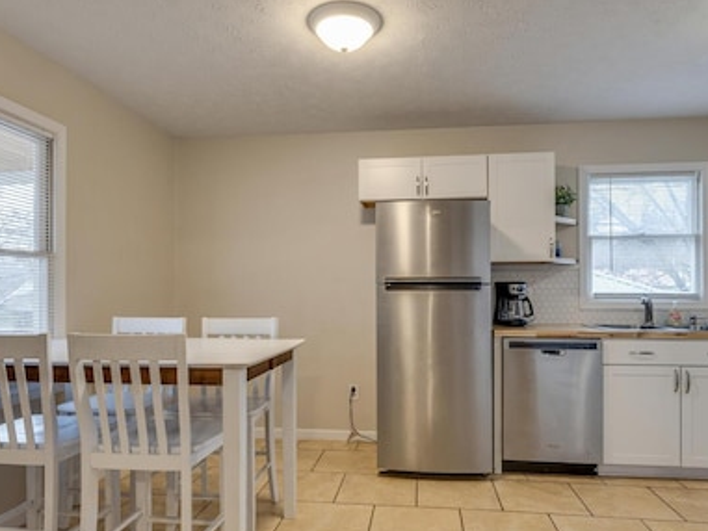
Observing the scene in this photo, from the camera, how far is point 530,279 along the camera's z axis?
388 centimetres

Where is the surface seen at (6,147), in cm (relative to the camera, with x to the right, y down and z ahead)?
(-175, -58, 264)

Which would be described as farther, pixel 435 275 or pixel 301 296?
pixel 301 296

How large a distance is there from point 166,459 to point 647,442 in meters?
2.89

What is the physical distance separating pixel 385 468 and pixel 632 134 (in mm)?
3022

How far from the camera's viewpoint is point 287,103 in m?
3.55

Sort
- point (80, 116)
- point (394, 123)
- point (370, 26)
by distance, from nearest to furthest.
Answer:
1. point (370, 26)
2. point (80, 116)
3. point (394, 123)

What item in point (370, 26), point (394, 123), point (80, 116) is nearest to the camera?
point (370, 26)

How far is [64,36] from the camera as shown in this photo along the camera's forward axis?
8.72ft

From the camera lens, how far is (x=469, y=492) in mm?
2951

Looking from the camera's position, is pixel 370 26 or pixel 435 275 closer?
pixel 370 26

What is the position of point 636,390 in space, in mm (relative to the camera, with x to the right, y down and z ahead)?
(1792, 802, 3155)

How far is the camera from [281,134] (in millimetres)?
4201

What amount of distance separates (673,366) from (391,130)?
102 inches

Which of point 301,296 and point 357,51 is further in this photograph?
point 301,296

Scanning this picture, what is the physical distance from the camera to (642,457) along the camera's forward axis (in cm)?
312

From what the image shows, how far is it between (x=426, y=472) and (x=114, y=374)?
215 cm

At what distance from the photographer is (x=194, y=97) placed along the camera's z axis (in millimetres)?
3451

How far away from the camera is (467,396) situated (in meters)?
3.18

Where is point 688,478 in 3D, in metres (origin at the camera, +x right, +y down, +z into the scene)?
(2.14, 1.36, 3.13)

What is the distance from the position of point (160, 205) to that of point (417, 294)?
219 centimetres

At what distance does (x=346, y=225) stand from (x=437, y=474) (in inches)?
78.4

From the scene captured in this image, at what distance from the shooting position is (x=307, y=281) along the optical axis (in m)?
4.15
